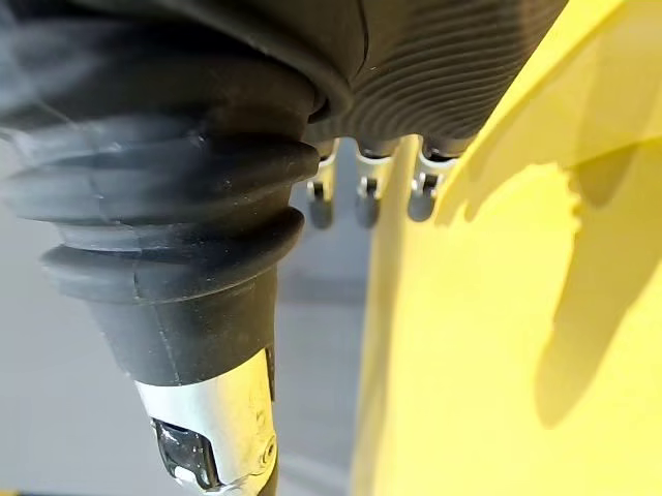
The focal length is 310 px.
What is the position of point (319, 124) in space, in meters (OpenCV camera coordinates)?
(-0.001, -0.037, 0.085)

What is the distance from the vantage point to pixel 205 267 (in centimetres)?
6.1

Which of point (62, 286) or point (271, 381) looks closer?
point (62, 286)

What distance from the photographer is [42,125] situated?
0.158ft

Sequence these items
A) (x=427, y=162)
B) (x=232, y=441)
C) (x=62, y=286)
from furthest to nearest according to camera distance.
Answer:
1. (x=427, y=162)
2. (x=232, y=441)
3. (x=62, y=286)

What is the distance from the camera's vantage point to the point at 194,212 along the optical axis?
0.181 ft

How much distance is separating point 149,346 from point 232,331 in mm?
18

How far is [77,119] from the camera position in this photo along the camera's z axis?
0.047 m

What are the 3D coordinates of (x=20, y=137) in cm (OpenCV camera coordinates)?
(-5.0, -2.0, 5.0)

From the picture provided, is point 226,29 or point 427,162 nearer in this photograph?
point 226,29

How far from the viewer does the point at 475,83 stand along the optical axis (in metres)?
0.077

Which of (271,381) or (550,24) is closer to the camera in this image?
(550,24)

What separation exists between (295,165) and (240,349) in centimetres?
4.8

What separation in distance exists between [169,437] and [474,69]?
0.122 metres

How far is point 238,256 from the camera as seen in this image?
0.064 metres

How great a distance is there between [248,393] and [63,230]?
0.191 ft

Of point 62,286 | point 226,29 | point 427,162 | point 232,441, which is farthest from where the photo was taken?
point 427,162

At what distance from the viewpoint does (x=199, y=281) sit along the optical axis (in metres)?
0.061

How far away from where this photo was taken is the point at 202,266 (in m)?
0.061

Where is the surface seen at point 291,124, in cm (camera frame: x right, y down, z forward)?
(-0.6, -2.8, 6.3)

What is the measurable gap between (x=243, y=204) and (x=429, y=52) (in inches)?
1.90

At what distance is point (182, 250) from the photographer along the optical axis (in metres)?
0.060

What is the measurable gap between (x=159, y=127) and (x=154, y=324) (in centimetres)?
4.1
